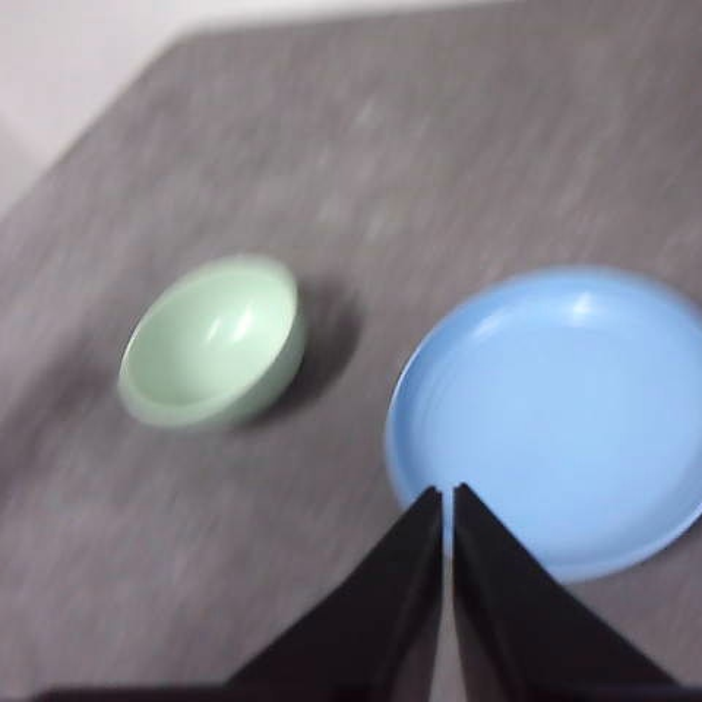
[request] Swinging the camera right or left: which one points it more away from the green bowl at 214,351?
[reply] right
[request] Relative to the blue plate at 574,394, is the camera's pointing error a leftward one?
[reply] yes
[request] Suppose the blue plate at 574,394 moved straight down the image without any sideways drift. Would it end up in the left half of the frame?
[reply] no
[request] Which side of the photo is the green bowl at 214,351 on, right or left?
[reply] left
